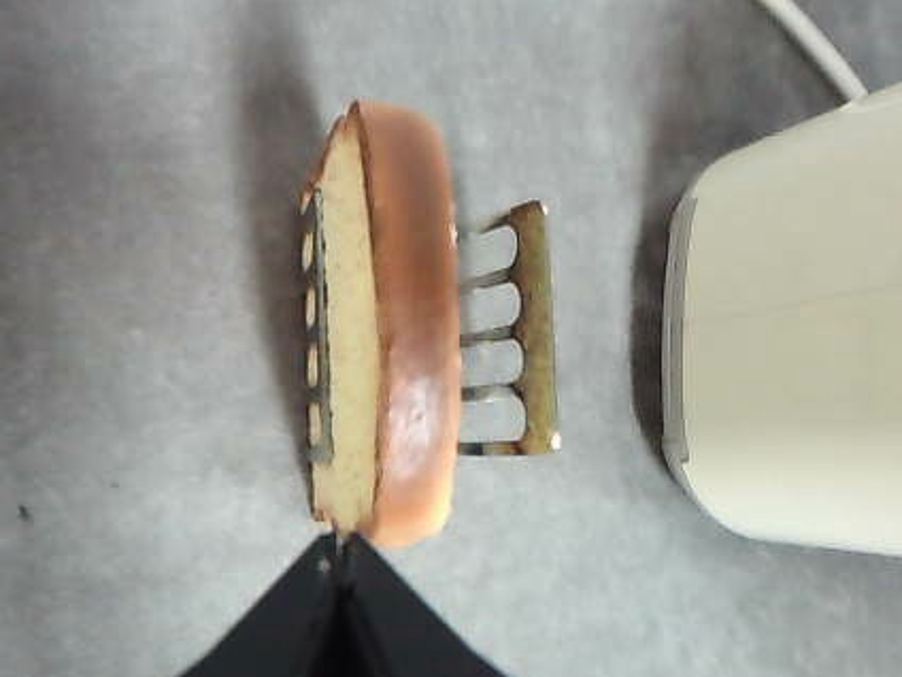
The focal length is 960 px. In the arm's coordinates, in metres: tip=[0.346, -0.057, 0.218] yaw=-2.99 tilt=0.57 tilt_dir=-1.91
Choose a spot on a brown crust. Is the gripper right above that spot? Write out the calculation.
Brown crust: pixel (411, 199)
Spot straight below the gripper: (163, 540)
Gap right in the picture ≈ 0.034 m
Gap up in the picture ≈ 0.075 m
Picture right, in the arm's axes = (cos(yaw), sin(yaw)) = (cos(-2.99), sin(-2.99)) = (-0.989, -0.151)
Picture up, in the arm's axes = (-sin(yaw), cos(yaw)) = (0.151, -0.989)
Move = gap right × picture right + gap up × picture up = 0.034 × (-0.989, -0.151) + 0.075 × (0.151, -0.989) = (-0.022, -0.079) m
Goal = tip + move = (0.346, -0.057) + (-0.022, -0.079) = (0.324, -0.136) m
Distance to move = √((-0.022)² + (-0.079)²) = 0.082 m
Lined up (within 0.02 m)? 0.082 ≥ 0.02, so no
